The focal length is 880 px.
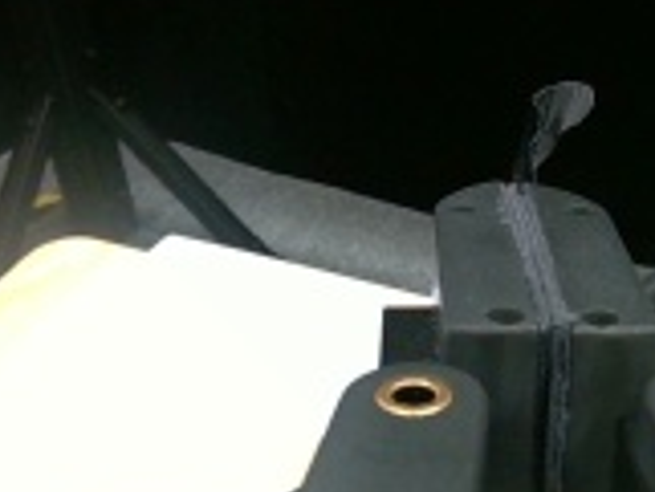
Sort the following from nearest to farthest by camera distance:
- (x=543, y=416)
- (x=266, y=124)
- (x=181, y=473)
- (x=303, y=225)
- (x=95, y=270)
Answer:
1. (x=543, y=416)
2. (x=181, y=473)
3. (x=95, y=270)
4. (x=266, y=124)
5. (x=303, y=225)

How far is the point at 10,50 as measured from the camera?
1283mm

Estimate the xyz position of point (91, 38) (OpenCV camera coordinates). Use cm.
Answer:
(-31.6, -28.2, 128.3)

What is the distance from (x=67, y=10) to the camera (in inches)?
48.63

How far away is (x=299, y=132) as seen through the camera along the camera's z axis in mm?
1176

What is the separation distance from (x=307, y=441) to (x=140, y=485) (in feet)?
0.22

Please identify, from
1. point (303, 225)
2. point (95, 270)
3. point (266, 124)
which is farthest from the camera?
point (303, 225)

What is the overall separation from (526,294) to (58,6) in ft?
4.04

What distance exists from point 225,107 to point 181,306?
811 mm

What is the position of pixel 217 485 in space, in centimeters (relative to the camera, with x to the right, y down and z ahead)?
(-4.2, 9.5, 35.3)

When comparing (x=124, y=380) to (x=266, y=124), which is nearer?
(x=124, y=380)

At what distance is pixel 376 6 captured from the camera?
1019 mm

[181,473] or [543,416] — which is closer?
[543,416]

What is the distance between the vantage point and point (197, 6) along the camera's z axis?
1.17 m

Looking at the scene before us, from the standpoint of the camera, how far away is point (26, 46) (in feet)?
4.16

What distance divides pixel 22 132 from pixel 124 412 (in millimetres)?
1032

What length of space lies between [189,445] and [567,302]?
303 mm

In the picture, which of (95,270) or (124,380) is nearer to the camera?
(124,380)

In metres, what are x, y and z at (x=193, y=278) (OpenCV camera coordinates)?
(-0.067, 0.017, 0.468)

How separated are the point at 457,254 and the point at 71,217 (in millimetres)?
1397

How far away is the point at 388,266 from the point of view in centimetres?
144.1

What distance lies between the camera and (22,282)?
49.5 centimetres

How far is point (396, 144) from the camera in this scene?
109.4 centimetres
